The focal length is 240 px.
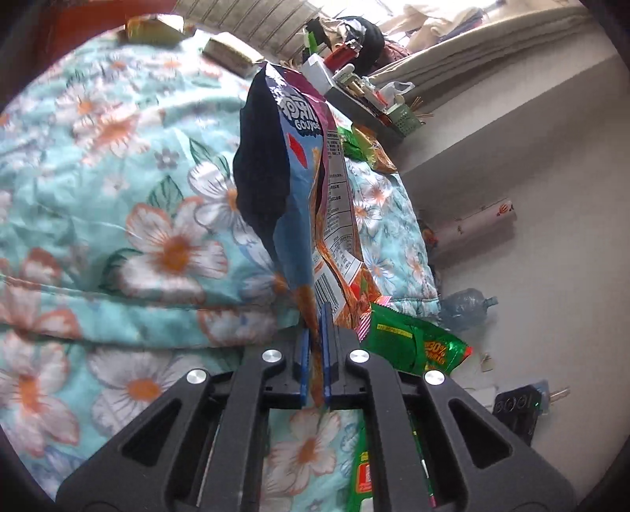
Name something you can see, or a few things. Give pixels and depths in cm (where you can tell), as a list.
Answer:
- cluttered dark table (354, 91): 89.4 cm
- floral quilt (118, 205): 9.9 cm
- water jug (469, 303)

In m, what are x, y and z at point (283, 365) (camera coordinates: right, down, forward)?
(-0.011, 0.039, 0.074)

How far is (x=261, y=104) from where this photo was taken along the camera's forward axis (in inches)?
3.18

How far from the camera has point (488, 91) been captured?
0.851 m

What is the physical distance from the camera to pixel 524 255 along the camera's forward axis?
1155 mm

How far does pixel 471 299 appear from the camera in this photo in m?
1.223

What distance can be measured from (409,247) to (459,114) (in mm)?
1190

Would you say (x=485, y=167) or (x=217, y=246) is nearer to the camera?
(x=217, y=246)

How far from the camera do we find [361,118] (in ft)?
3.108

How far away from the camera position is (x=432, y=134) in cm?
112.8

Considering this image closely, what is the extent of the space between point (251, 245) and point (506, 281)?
170.5cm

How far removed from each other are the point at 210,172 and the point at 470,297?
4.975 feet

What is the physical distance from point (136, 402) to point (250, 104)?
150mm

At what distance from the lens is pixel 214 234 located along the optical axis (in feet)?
0.455

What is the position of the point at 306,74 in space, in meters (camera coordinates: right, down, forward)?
(-0.046, -0.799, 0.890)

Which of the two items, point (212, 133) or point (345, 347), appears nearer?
point (345, 347)

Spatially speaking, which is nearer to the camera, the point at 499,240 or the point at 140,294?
the point at 140,294

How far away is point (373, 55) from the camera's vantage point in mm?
1060
